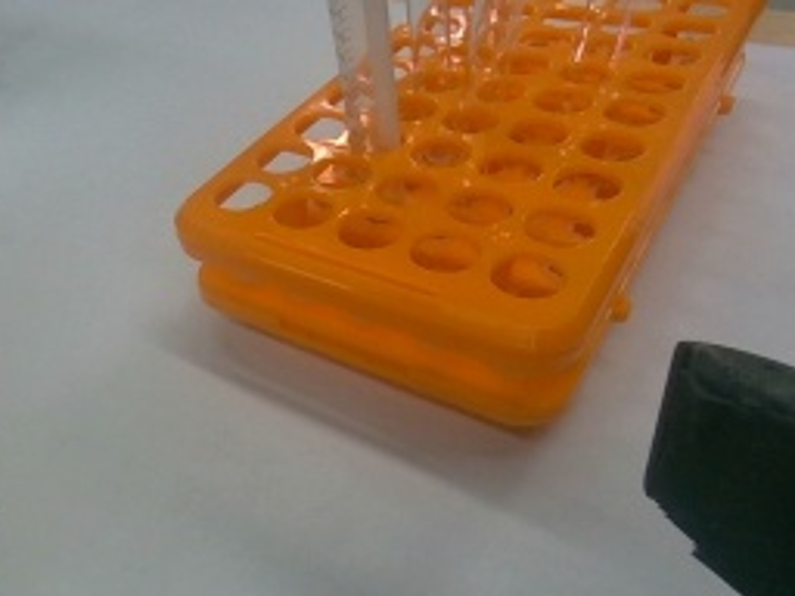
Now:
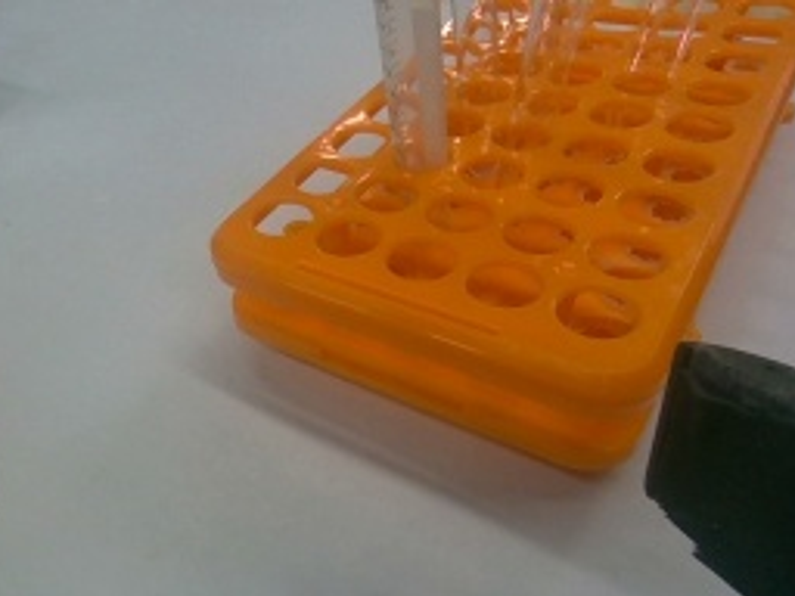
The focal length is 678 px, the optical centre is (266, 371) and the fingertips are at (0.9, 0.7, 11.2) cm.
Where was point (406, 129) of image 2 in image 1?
[363, 115]
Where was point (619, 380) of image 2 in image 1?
[546, 335]
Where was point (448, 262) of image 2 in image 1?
[395, 232]
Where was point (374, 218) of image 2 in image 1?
[327, 194]
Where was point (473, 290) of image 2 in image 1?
[416, 257]
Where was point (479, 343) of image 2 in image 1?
[419, 305]
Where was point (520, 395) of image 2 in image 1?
[459, 354]
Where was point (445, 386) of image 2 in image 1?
[393, 349]
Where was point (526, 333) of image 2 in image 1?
[462, 295]
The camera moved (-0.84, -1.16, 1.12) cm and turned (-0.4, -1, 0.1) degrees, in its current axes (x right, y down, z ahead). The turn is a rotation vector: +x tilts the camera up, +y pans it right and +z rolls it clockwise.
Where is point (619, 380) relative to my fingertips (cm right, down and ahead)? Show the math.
Match in image 1: (546, 335)
Lens distortion: small
Corrected for the turn = (546, 335) rotated by (0.4, 1, -0.1) degrees = (560, 329)
Disparity in x = 560 − 619 = -59 px
Pixels from centre = 560 − 266 = 294 px
Depth = (focal length × move right − pixels from centre × move ahead) ÷ disparity = (678 × (-0.84) − 294 × 1.12) ÷ (-59) = (-569.52 − 329.28) ÷ (-59) = -898.8 ÷ (-59) = 15.2 cm
Right of the camera = (x − centre x) × depth ÷ focal length = (619 − 266) × 15.2 ÷ 678 = 7.9 cm
Down from the camera = (y − centre y) × depth ÷ focal length = (380 − 371) × 15.2 ÷ 678 = 0.2 cm
Offset = (right, down, depth) − fingertips = (7.9, 0.2, 15.2) − (0.9, 0.7, 11.2) = (7.0, -0.5, 4.0) cm
Between the fingers? no
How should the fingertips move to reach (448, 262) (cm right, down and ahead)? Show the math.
Match in image 1: (395, 232)
Lens distortion: small
Corrected for the turn = (395, 232) rotated by (0.4, 1, -0.1) degrees = (407, 226)
Disparity in x = 407 − 448 = -41 px
Pixels from centre = 407 − 266 = 141 px
Depth = (focal length × move right − pixels from centre × move ahead) ÷ disparity = (678 × (-0.84) − 141 × 1.12) ÷ (-41) = (-569.52 − 157.92) ÷ (-41) = -727.44 ÷ (-41) = 17.7 cm
Right of the camera = (x − centre x) × depth ÷ focal length = (448 − 266) × 17.7 ÷ 678 = 4.8 cm
Down from the camera = (y − centre y) × depth ÷ focal length = (262 − 371) × 17.7 ÷ 678 = -2.8 cm
Offset = (right, down, depth) − fingertips = (4.8, -2.8, 17.7) − (0.9, 0.7, 11.2) = (3.9, -3.5, 6.5) cm
Between the fingers? no
